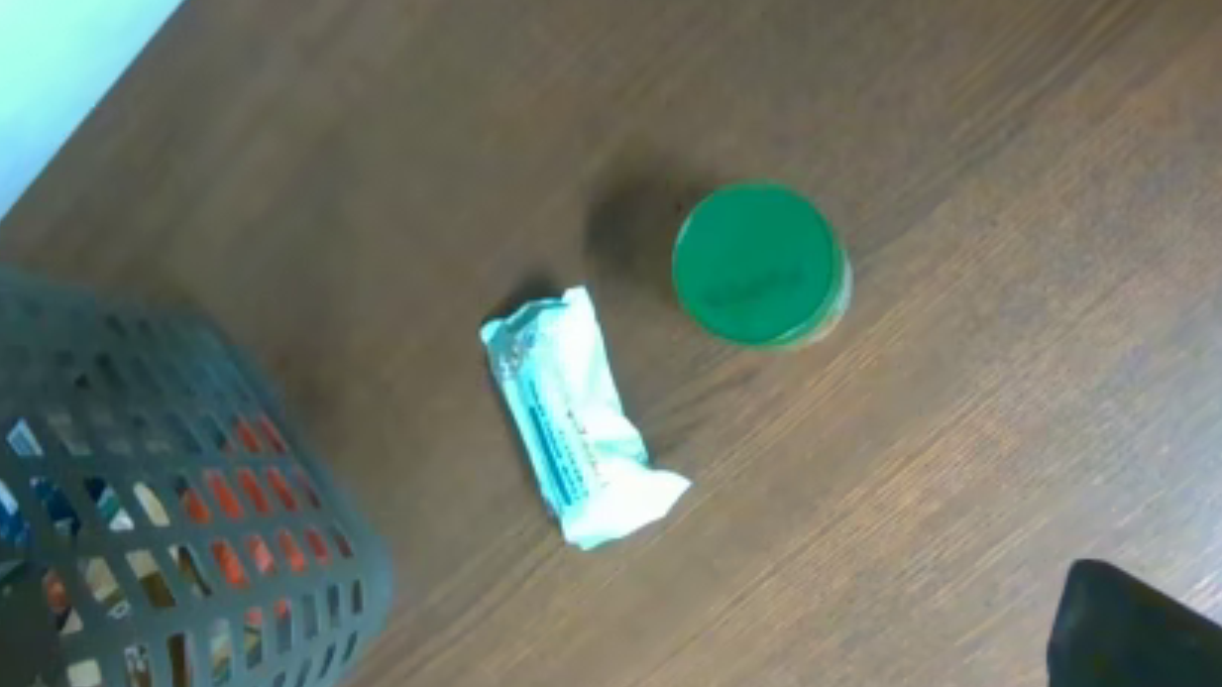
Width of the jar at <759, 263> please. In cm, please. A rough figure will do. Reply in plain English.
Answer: To grasp the jar at <759, 263>, the gripper must open about 7cm.
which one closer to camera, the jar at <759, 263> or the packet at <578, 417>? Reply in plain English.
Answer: Of the two, the jar at <759, 263> and the packet at <578, 417>, the one nearest the camera is the jar.
